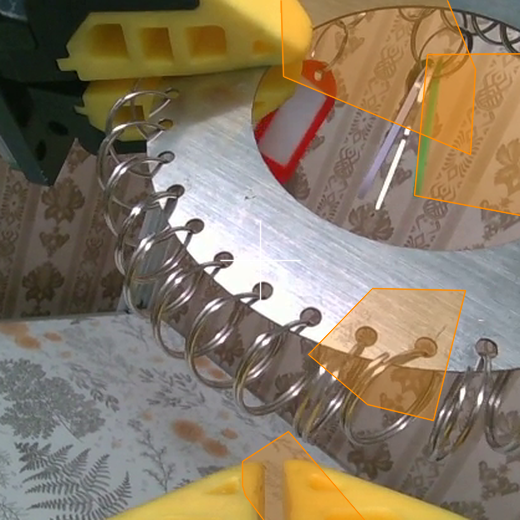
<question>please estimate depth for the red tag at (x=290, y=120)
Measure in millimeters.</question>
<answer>160 millimeters</answer>
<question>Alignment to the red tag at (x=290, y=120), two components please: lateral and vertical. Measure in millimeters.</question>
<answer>right 7 millimeters, up 57 millimeters</answer>
